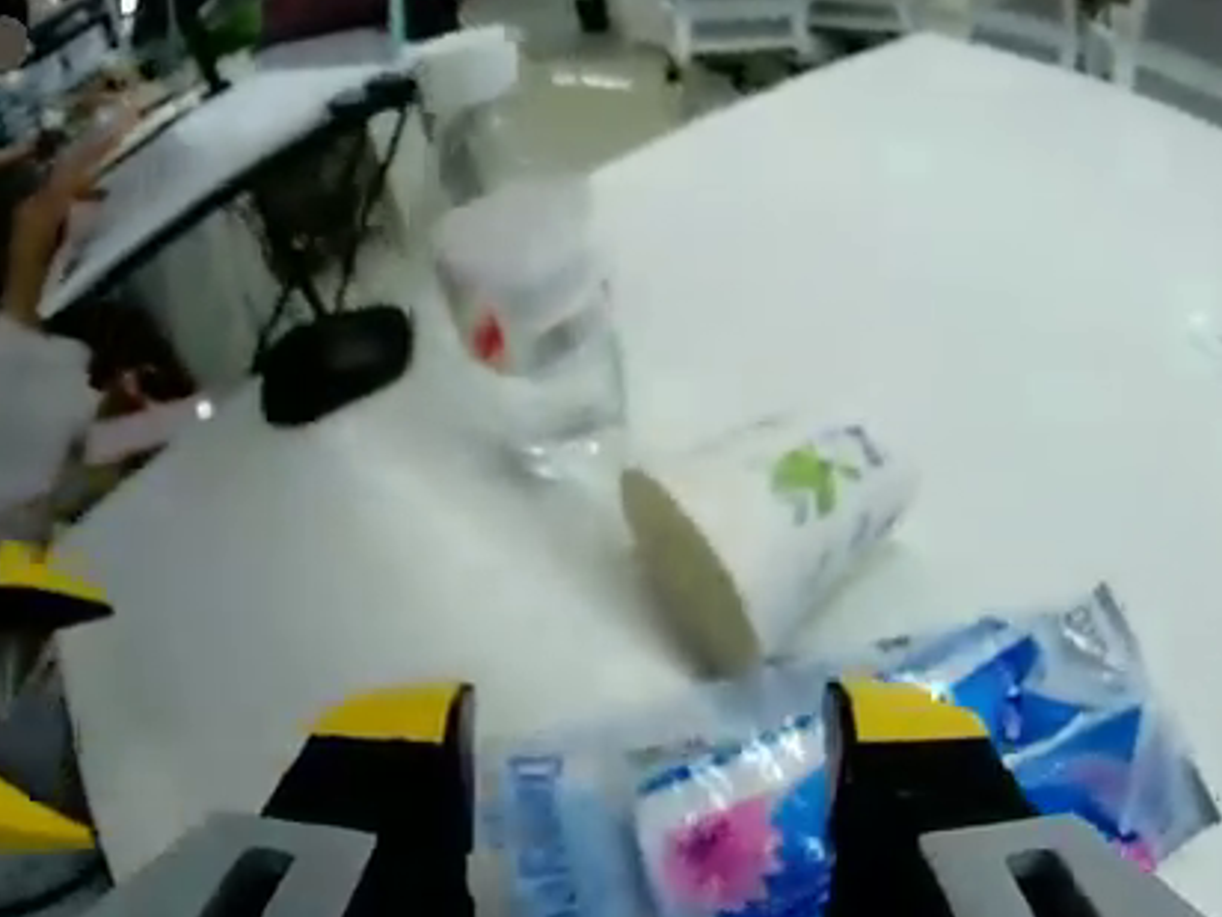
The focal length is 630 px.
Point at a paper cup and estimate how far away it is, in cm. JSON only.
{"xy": [754, 523], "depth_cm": 16.5}
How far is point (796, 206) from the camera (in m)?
0.404
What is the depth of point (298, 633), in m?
0.225
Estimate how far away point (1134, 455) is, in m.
0.217
